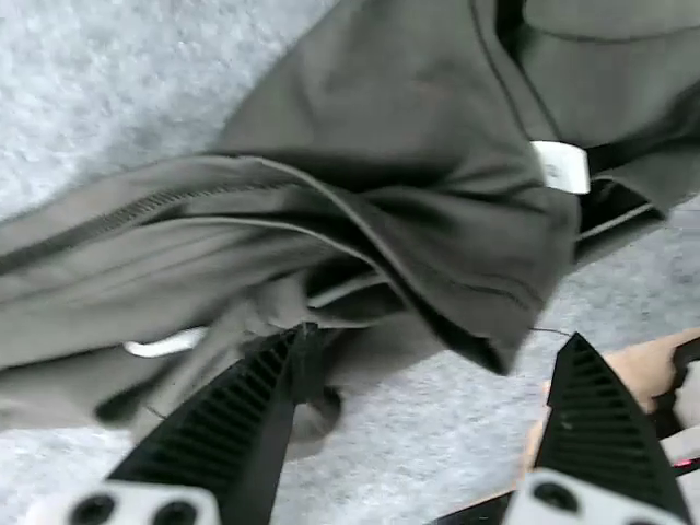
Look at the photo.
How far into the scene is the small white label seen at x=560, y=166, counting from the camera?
about 16.9 cm

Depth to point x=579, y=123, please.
about 16.6 cm

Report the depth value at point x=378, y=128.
about 16.9 cm

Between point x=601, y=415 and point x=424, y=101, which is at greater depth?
point x=424, y=101

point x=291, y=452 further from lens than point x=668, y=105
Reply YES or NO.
YES

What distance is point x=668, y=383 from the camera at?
about 21.6 cm

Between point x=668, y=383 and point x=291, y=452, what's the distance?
about 17.2 cm

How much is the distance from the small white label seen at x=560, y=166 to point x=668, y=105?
about 3.8 cm

